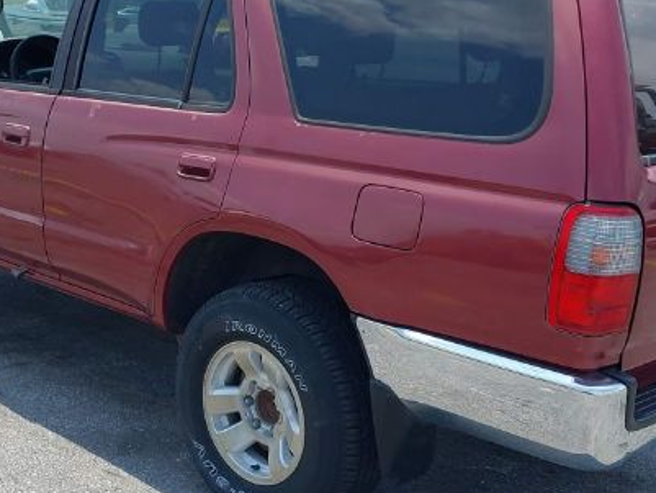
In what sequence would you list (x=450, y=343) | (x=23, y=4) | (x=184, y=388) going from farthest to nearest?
(x=23, y=4), (x=184, y=388), (x=450, y=343)

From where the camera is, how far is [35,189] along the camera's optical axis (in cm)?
420

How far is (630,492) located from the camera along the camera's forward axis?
13.2ft

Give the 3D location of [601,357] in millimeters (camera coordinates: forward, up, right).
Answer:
(2872, -285, 694)

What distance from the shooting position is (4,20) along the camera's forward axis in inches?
190

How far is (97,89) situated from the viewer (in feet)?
13.3

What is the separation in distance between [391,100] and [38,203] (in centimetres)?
169

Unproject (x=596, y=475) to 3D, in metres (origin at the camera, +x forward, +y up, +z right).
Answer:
(4.16, -0.85, 0.99)

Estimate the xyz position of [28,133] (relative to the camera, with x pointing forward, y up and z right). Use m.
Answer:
(4.19, 0.45, -1.18)

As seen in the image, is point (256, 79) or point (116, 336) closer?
point (256, 79)

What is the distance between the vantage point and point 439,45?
3.12 m

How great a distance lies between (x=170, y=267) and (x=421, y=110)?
1.11 m

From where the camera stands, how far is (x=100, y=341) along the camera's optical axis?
17.1ft

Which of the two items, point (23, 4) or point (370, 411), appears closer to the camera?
point (370, 411)

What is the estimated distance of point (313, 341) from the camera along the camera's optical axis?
3267 mm

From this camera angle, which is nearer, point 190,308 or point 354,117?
point 354,117

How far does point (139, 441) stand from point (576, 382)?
6.27ft

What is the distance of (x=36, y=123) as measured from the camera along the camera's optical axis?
165 inches

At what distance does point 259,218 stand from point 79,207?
978mm

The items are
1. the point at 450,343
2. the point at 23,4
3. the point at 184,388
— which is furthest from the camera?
the point at 23,4

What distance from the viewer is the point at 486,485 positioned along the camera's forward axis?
3984 millimetres

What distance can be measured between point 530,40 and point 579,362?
0.85 m

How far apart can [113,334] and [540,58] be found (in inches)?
120
